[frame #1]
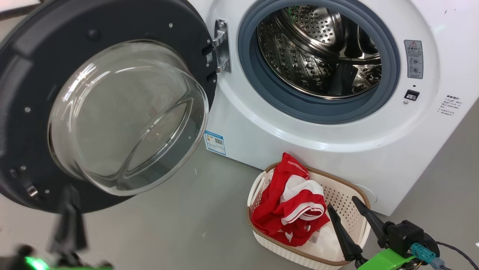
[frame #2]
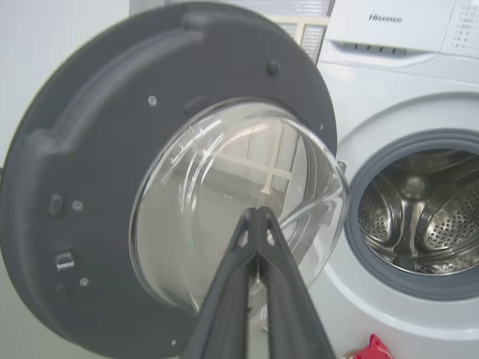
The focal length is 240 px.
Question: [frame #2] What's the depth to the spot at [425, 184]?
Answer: 29.9 inches

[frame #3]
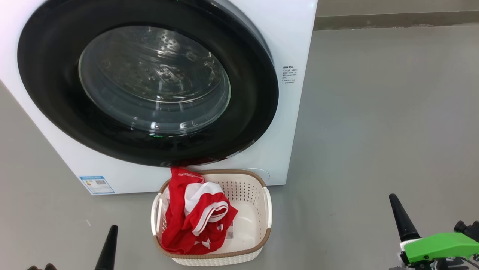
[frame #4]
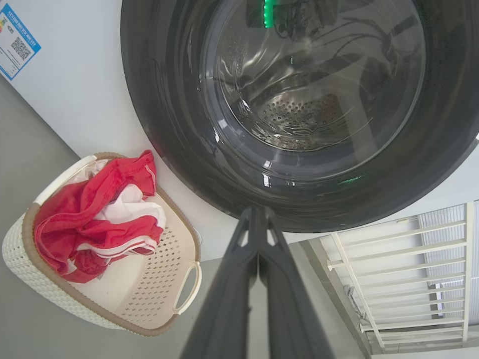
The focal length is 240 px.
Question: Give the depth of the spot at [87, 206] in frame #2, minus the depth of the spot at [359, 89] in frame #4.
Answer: -4.8 inches

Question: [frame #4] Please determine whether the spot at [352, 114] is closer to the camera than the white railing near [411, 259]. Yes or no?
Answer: yes

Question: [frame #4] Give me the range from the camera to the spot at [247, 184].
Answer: 17.4 inches

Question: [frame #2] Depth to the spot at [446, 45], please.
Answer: 15.5 inches

